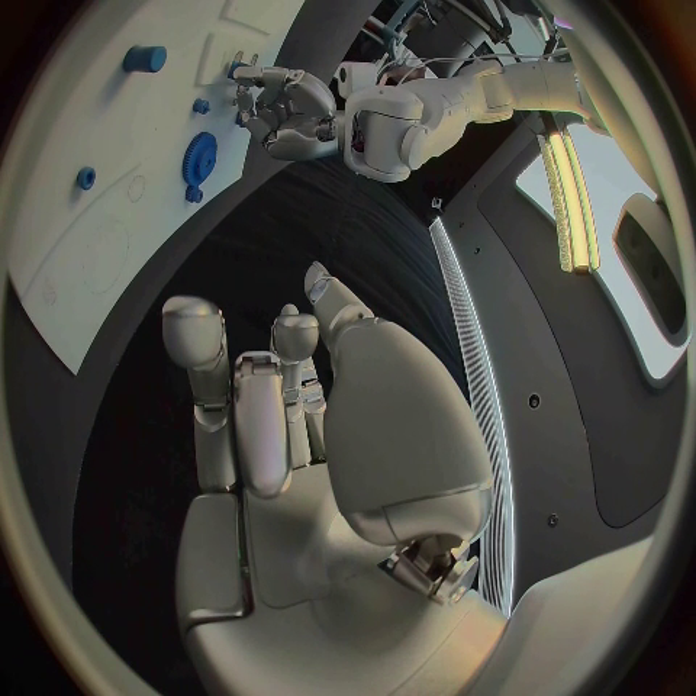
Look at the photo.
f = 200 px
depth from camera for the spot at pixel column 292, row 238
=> 0.920 m
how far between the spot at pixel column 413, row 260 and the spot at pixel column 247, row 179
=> 1.653 m
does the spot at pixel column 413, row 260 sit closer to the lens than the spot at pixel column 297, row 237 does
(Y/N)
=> N
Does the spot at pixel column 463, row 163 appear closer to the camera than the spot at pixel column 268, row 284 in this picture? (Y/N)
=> N
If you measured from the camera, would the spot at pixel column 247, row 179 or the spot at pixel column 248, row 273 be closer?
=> the spot at pixel column 247, row 179
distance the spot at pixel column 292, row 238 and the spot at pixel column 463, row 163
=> 2.903 m
